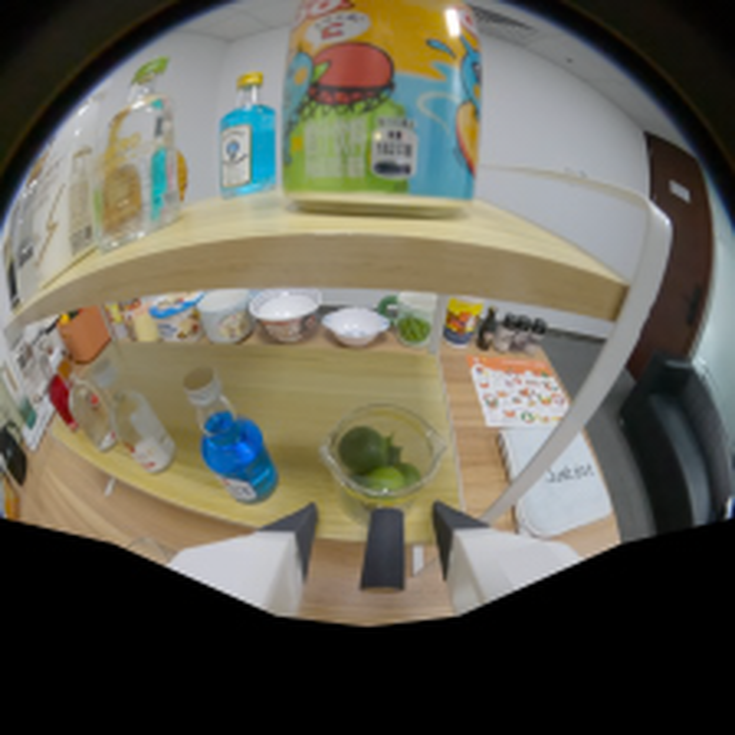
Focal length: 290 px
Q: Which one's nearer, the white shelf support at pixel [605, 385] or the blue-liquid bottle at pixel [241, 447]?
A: The closer one is the white shelf support.
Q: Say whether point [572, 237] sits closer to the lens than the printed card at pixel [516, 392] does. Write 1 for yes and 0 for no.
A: 0
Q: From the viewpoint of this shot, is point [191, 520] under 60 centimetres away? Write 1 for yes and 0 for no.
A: 1
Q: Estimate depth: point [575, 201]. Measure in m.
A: 1.346 metres.
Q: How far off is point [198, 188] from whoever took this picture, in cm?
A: About 130.4 centimetres from the camera.
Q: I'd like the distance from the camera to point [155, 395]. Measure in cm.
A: It's about 23.8 centimetres away.
